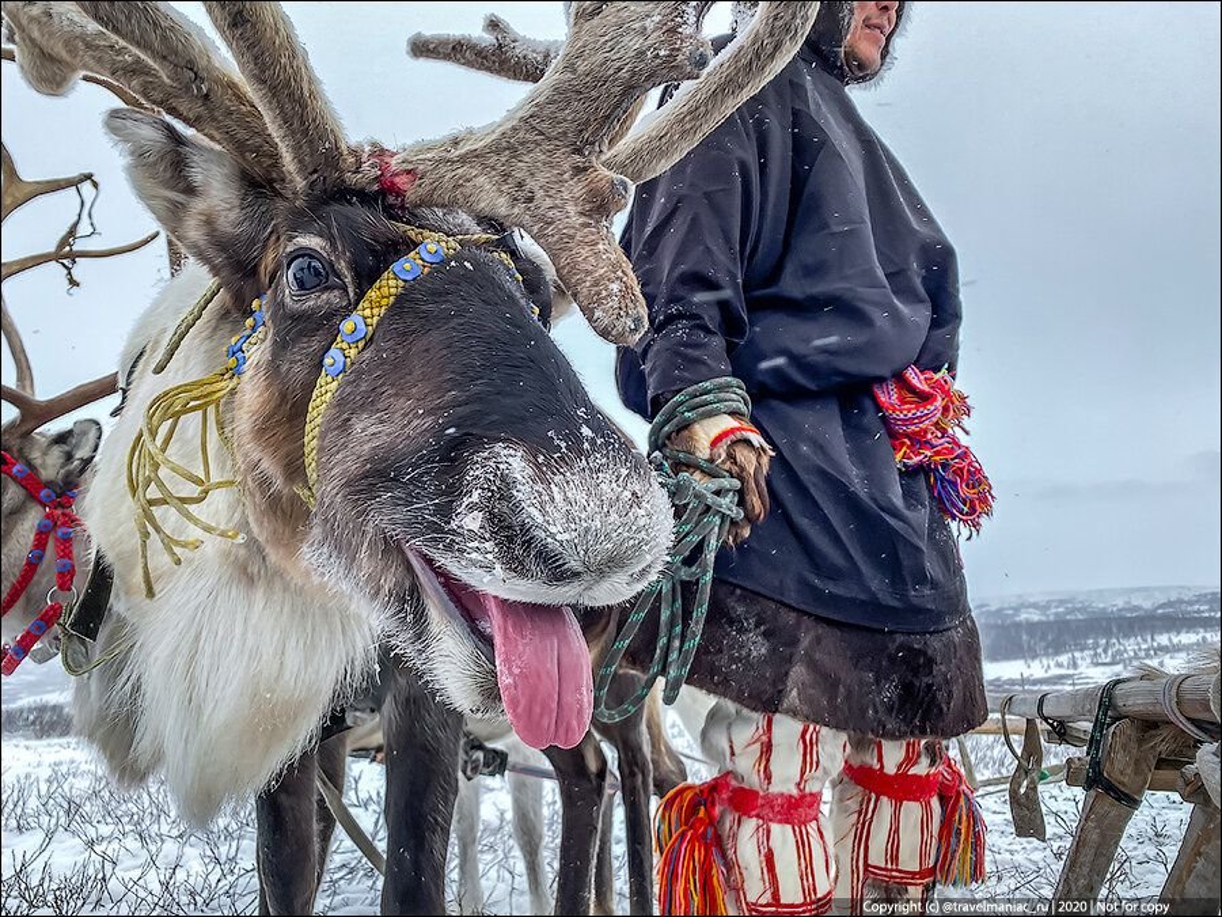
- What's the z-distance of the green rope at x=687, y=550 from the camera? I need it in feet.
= 4.9
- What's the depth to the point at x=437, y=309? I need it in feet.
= 4.8
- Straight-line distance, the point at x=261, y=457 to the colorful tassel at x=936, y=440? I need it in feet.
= 3.0
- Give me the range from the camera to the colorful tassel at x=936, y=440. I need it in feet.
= 5.5
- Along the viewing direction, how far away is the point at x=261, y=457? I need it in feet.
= 5.1
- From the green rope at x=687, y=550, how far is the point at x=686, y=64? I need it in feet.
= 1.9
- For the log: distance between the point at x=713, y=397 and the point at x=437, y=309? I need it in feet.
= 1.2
